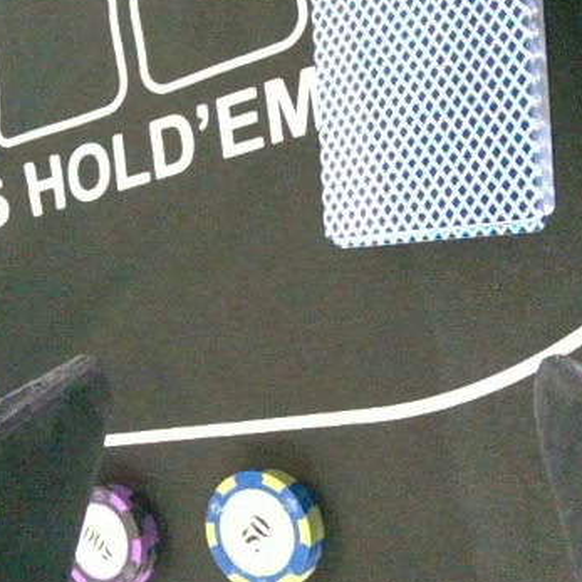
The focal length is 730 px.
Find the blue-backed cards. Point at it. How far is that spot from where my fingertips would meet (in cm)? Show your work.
Where the fingertips would meet: pixel (317, 371), depth ~ 14.9 cm
Blue-backed cards: pixel (426, 74), depth ~ 20.4 cm
Forward = object depth - fingertip depth = 20.4 - 14.9 = 5.5 cm
Right of the fingertips ~ 3.1 cm
Down from the fingertips ~ -7.7 cm
Distance = sqrt(forward**2 + right**2 + down**2) = sqrt(5.5**2 + 3.1**2 + (-7.7)**2) = 10.0 cm
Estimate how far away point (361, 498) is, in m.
0.228
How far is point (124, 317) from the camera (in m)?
0.272
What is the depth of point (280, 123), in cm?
24.4
